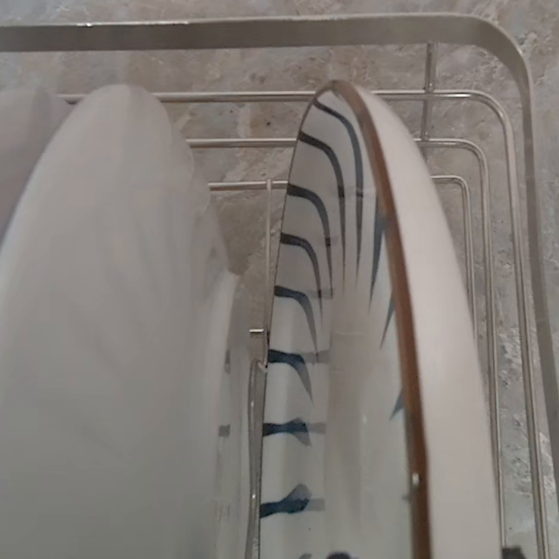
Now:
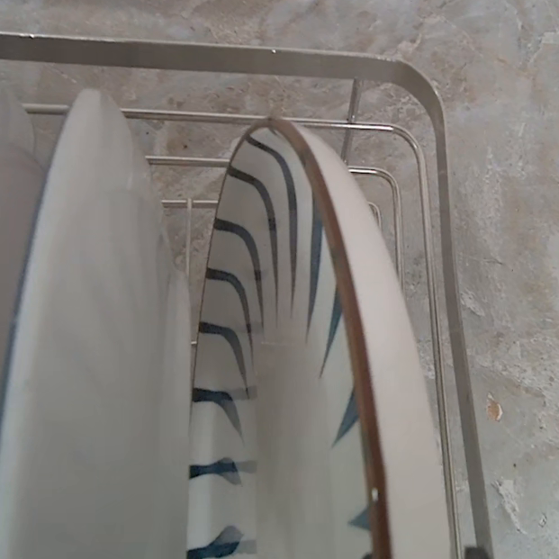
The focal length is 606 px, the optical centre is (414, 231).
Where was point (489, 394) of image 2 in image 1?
out of view
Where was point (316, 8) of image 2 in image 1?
out of view
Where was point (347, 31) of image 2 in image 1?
out of view
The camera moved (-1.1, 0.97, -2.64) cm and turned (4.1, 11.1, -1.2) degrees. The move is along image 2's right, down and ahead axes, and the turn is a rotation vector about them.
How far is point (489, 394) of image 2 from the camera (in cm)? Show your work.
Same point in image 1: out of view, so can't triangulate
Depth ≈ 30.9 cm
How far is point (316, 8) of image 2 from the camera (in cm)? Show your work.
Same point in image 1: out of view, so can't triangulate
Depth ≈ 35.8 cm
